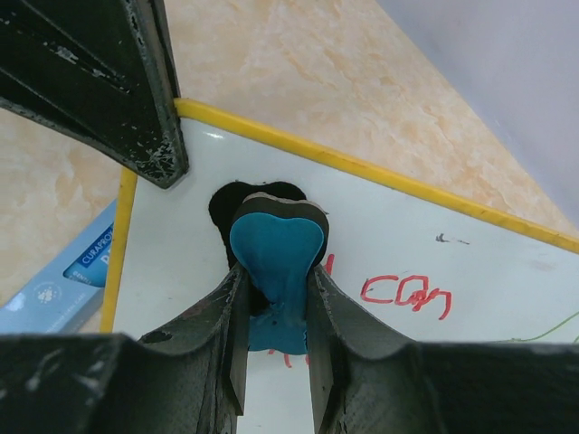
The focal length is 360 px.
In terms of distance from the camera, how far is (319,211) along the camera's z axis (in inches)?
5.00

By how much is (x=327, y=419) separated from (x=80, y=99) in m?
0.112

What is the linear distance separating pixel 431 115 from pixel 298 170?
14.38 inches

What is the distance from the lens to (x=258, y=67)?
1.251ft

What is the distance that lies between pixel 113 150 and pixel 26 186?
0.210m

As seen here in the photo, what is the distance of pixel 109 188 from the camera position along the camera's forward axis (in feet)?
0.949

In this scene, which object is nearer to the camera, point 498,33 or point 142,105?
point 142,105

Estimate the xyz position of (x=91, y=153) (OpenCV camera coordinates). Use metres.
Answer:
(-0.166, -0.056, 0.295)

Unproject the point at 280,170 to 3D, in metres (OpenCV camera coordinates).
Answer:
(-0.003, -0.018, 0.132)

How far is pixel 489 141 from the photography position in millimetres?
451

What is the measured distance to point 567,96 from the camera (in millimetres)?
392

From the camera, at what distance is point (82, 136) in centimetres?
11.4

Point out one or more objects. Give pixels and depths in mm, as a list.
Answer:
- blue-black eraser [275, 249]: 123 mm

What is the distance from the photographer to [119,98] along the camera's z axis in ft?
0.349

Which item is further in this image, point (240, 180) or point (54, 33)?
point (240, 180)

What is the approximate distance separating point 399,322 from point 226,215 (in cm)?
9.9

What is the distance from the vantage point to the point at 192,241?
0.500 feet

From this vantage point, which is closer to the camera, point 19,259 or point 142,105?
point 142,105
